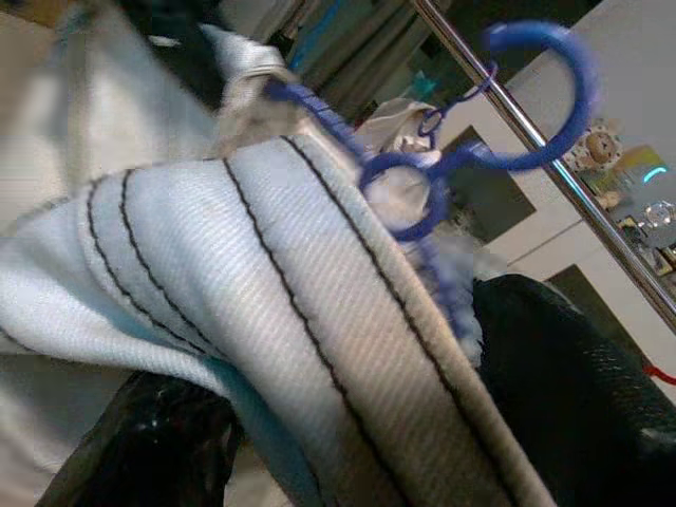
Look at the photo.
Tell me if the spot at pixel 399,275 is nearer to the camera than 10 centimeters.
Yes.

The spot at pixel 480,292 vs the spot at pixel 153,205, which is nearer the lens? Answer in a sentence.
Between the spot at pixel 153,205 and the spot at pixel 480,292, the nearer to the camera turns out to be the spot at pixel 153,205.

Find the distance between the spot at pixel 435,120 and the camera. Answer in a sentence.
From where the picture was taken, the spot at pixel 435,120 is about 53.1 centimeters away.

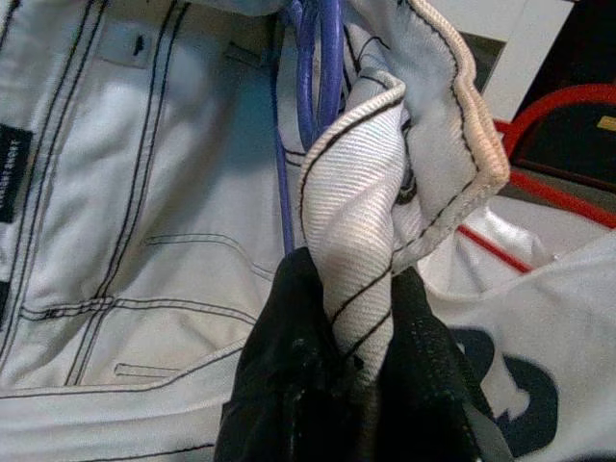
Tell me if the spot at pixel 383,15 is nearer to the camera than 4 centimeters.
No.

The spot at pixel 336,97 vs the spot at pixel 598,348, which is nearer the lens? Answer in a sentence.
Between the spot at pixel 598,348 and the spot at pixel 336,97, the nearer to the camera turns out to be the spot at pixel 336,97.

Find the distance between the spot at pixel 503,32 and the camera. Answer in a sentence.
From where the picture was taken, the spot at pixel 503,32 is about 57.9 centimeters away.

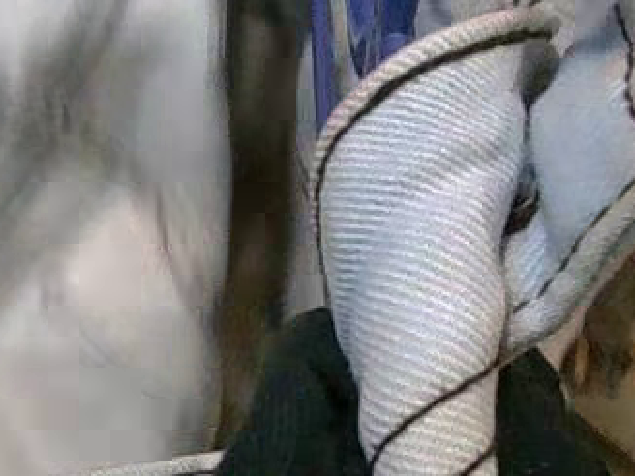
Tell me if the spot at pixel 494,37 is nearer to the camera than 5 centimeters.
No.

Find the distance between the spot at pixel 626,202 and the camera. Answer in a sentence.
From where the picture was taken, the spot at pixel 626,202 is about 6.1 centimeters away.

